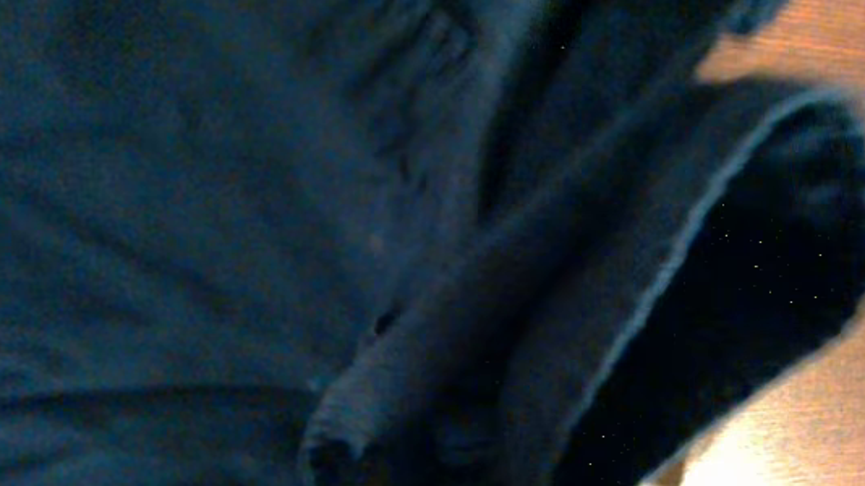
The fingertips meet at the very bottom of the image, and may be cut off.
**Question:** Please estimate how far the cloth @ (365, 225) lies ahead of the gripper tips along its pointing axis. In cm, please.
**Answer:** 12.8 centimetres.

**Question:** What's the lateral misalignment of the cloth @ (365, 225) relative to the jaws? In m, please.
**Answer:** Left: 0.045 metres.

